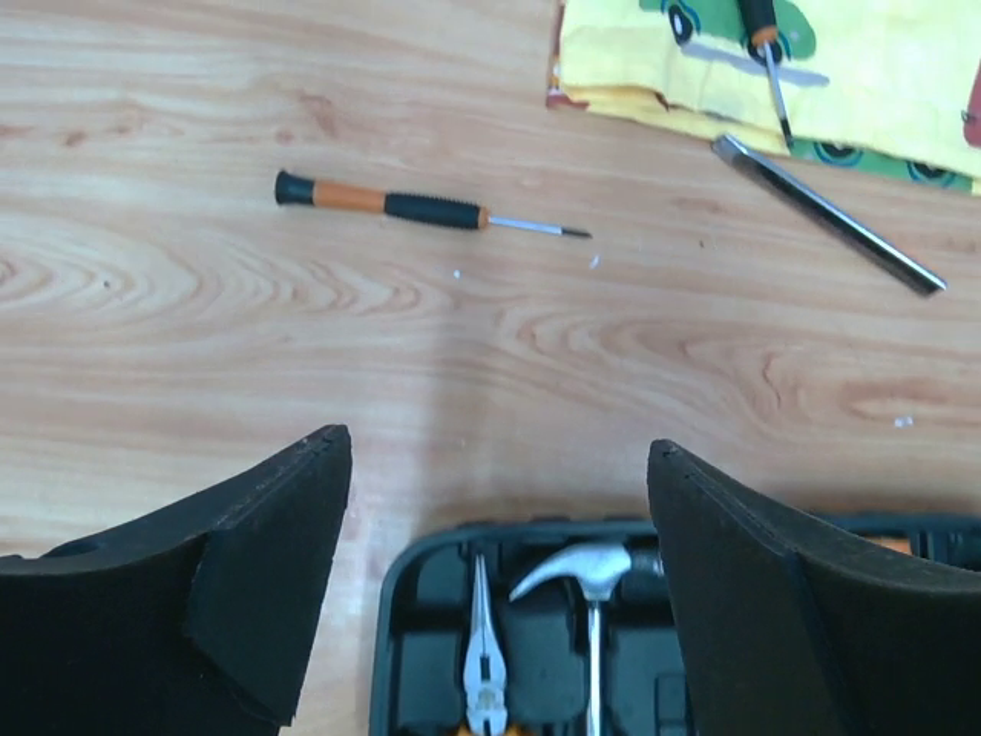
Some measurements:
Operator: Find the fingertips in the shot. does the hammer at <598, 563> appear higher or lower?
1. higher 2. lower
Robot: 2. lower
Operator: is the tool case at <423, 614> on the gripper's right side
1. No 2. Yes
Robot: 1. No
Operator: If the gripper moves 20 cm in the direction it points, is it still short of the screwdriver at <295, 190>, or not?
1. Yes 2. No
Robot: 2. No
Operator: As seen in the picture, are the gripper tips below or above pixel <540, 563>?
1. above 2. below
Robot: 1. above
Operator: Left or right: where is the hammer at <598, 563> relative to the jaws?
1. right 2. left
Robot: 1. right
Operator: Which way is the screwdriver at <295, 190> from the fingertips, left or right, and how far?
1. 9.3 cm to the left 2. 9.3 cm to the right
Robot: 1. 9.3 cm to the left
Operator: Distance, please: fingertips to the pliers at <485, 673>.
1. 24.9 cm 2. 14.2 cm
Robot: 2. 14.2 cm
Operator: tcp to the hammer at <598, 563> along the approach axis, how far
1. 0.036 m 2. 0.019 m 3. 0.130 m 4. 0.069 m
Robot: 2. 0.019 m
